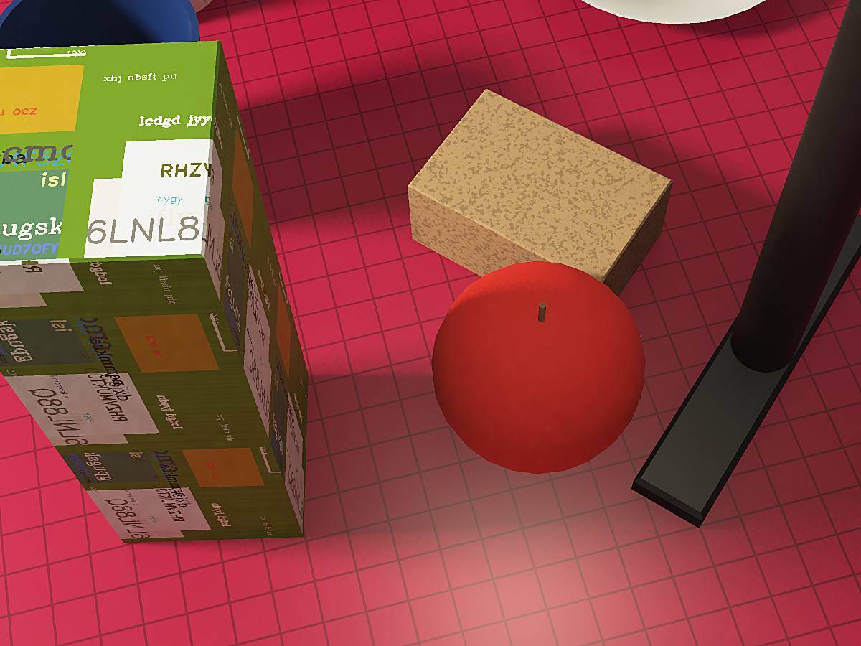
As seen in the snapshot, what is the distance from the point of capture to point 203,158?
340 mm

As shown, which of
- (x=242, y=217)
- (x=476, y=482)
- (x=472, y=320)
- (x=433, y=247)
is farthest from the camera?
(x=433, y=247)

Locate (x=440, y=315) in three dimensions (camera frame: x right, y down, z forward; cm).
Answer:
(0.4, -0.3, 55.4)

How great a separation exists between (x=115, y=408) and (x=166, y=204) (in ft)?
0.308

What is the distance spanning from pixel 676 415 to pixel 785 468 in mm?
48

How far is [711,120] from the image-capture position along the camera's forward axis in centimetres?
59.9

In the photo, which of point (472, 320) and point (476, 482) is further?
point (476, 482)

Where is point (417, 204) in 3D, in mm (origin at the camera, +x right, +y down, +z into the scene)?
(-6, -50, 544)

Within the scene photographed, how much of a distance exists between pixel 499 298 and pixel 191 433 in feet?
0.407

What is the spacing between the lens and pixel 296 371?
503mm

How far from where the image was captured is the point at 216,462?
44.0 centimetres

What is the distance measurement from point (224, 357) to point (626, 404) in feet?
0.547

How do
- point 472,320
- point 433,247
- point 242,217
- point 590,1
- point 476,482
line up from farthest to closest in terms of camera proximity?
point 590,1 → point 433,247 → point 476,482 → point 472,320 → point 242,217

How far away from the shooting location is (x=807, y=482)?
1.677 ft

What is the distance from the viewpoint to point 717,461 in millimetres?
504

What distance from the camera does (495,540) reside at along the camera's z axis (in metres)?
0.504

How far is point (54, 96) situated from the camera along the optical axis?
1.155 ft

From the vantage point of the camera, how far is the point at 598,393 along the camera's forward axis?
0.464 m

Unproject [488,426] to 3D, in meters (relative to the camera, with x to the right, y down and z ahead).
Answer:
(0.021, 0.037, 0.469)

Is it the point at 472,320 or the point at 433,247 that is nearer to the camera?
the point at 472,320

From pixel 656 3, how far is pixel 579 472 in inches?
9.51

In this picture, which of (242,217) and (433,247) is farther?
(433,247)

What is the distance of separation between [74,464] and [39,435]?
102 millimetres
